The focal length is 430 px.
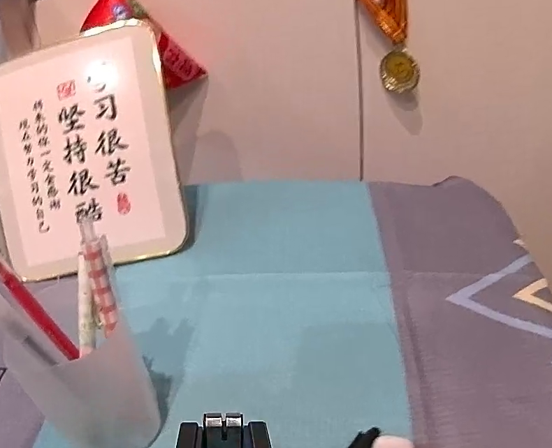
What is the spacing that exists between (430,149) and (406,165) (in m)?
0.049

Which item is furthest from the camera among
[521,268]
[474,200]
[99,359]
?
[474,200]

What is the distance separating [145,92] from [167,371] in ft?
0.862

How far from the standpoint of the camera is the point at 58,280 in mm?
395

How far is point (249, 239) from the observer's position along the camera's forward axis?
42.5 cm

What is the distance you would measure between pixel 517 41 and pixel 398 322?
0.501 metres

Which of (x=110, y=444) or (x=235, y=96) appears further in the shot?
(x=235, y=96)

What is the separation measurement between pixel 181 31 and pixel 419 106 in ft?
1.226

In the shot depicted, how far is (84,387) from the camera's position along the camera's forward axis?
0.619 ft

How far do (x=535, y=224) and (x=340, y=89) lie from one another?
0.408 metres

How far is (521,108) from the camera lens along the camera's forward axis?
0.585 meters

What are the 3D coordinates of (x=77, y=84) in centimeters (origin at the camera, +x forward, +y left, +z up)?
(38.2, 18.8, 14.9)

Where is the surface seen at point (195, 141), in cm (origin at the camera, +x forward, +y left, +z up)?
(71.5, 13.2, 14.3)

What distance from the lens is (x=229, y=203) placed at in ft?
1.617

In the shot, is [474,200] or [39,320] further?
[474,200]

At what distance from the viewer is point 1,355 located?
30.6 centimetres

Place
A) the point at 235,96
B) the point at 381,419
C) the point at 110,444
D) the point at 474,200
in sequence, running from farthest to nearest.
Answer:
1. the point at 235,96
2. the point at 474,200
3. the point at 381,419
4. the point at 110,444

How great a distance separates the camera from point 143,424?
0.741 feet

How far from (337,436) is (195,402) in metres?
0.097

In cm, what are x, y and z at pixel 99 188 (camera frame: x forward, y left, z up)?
(39.4, 16.8, 4.0)

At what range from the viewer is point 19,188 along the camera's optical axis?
382mm

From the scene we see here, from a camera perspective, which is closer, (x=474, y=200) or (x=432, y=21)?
(x=474, y=200)

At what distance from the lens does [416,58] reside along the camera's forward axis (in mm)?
588
